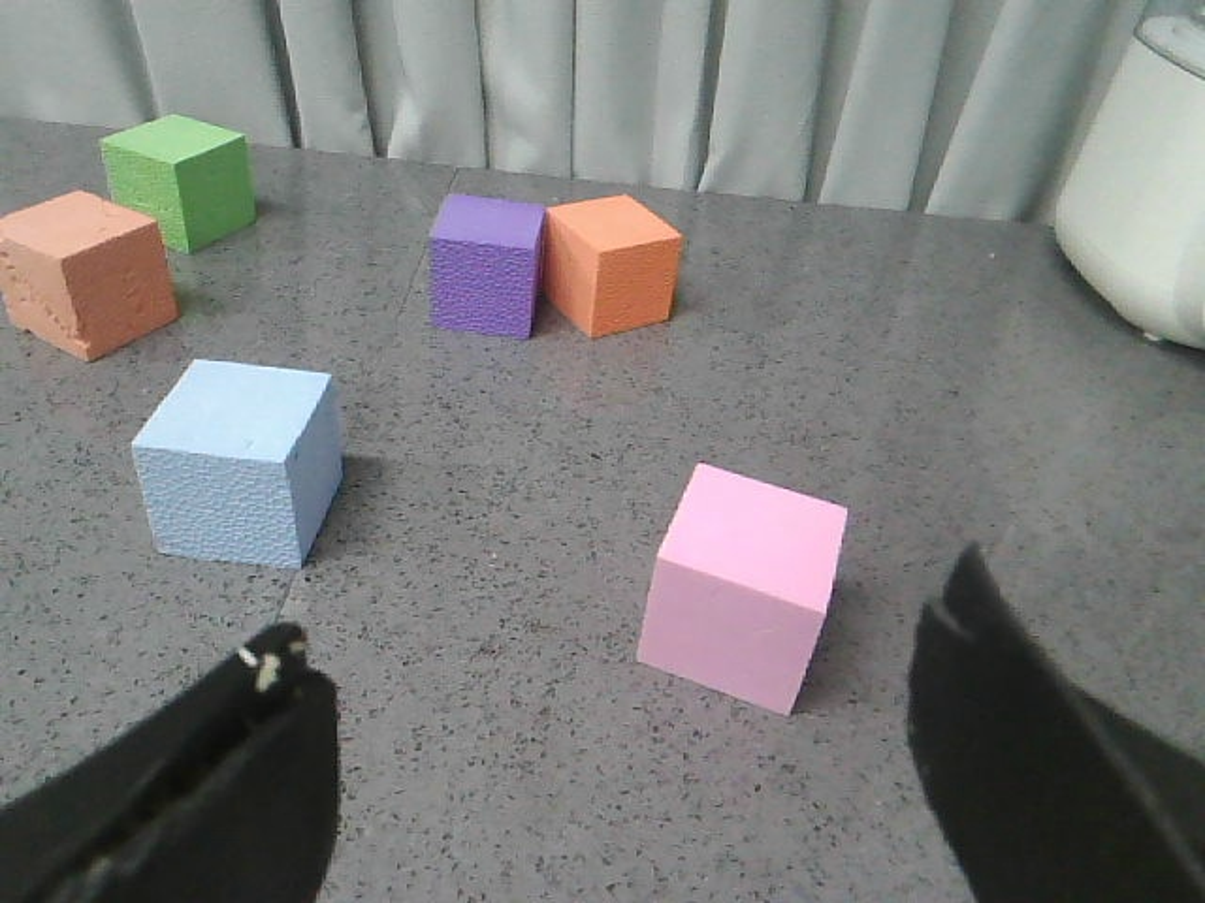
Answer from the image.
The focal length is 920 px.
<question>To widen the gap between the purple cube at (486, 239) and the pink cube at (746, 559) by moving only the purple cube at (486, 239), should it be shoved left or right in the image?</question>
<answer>left</answer>
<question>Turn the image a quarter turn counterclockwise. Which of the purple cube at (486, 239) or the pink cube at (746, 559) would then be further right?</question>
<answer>the pink cube</answer>
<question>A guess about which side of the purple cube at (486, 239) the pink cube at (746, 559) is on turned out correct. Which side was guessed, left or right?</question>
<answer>right</answer>
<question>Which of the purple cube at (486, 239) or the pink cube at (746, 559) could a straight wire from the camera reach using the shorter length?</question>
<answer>the pink cube</answer>
